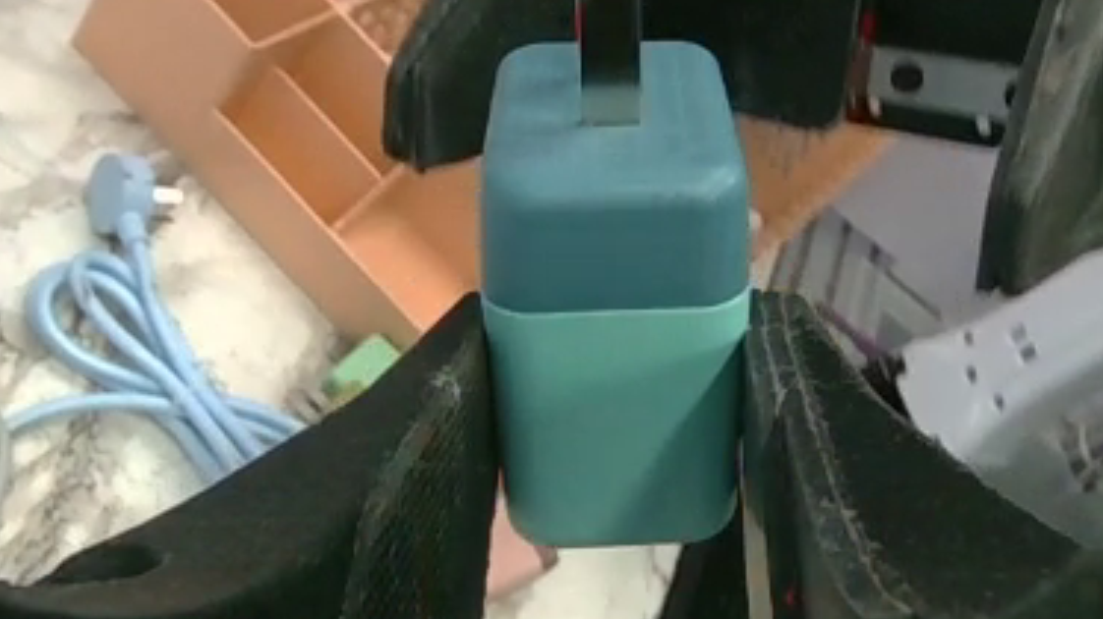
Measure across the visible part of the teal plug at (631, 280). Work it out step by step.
Actual span ~ 2.6 cm
Edge pixels: (482, 280), (747, 280)
Apparent span = 747 - 482 = 265 px
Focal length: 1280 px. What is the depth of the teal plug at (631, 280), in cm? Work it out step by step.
Depth = focal length * actual span / apparent span = 1280 * 2.6 / 265 = 12.6 cm
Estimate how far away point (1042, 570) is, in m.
0.070
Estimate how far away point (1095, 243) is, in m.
0.158
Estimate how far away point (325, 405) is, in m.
0.565
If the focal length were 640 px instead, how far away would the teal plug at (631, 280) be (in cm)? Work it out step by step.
Depth = focal length * actual span / apparent span = 640 * 2.6 / 265 = 6.3 cm
